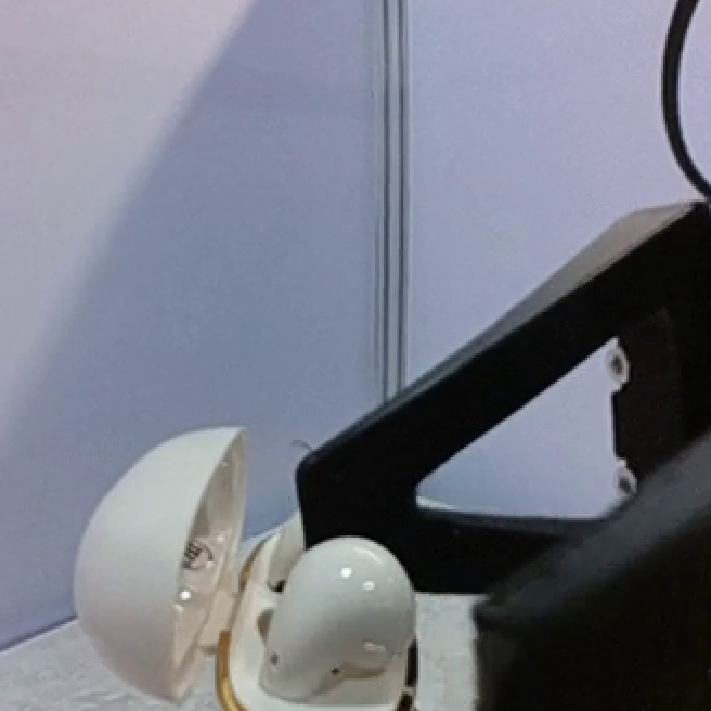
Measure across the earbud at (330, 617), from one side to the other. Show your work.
Actual span ≈ 1.3 cm
Edges: (306, 551), (350, 671)
Span in pixels = √((350 − 306)² + (671 − 551)²) = 128 px
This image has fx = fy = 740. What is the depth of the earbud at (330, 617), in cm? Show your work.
Depth = focal length × actual span ÷ span in pixels = 740 × 1.3 ÷ 128 = 7.5 cm
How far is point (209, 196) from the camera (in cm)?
72.7
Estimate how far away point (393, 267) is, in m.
0.967
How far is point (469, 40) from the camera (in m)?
0.833
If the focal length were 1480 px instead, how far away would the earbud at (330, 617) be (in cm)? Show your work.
Depth = focal length × actual span ÷ span in pixels = 1480 × 1.3 ÷ 128 = 15.0 cm
